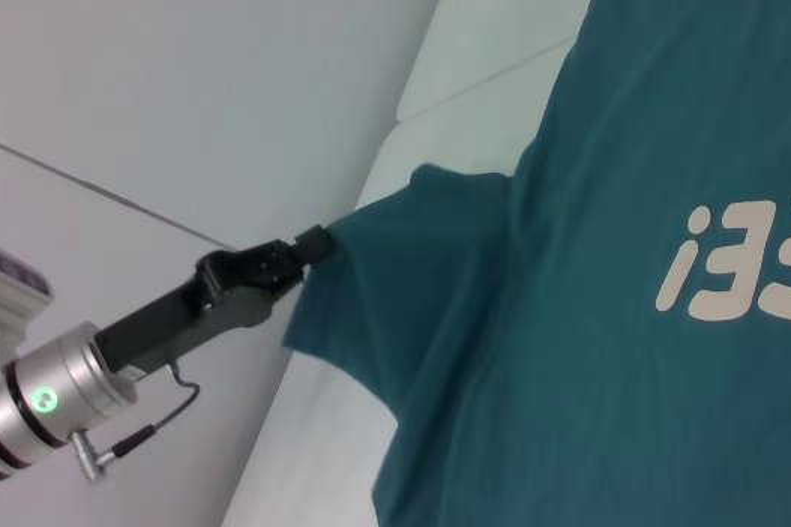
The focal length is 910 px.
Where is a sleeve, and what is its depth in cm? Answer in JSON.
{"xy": [404, 284], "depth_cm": 56.4}
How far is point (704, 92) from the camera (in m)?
0.460
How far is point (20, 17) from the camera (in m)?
0.779
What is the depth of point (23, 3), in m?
0.781
